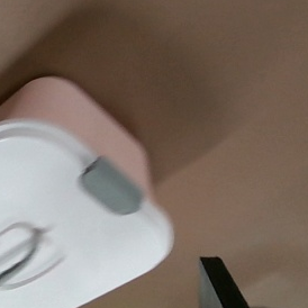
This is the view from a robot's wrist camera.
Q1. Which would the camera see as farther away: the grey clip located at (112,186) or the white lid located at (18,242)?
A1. I'd go with the white lid.

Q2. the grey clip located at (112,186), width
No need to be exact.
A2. Close to 4 centimeters.

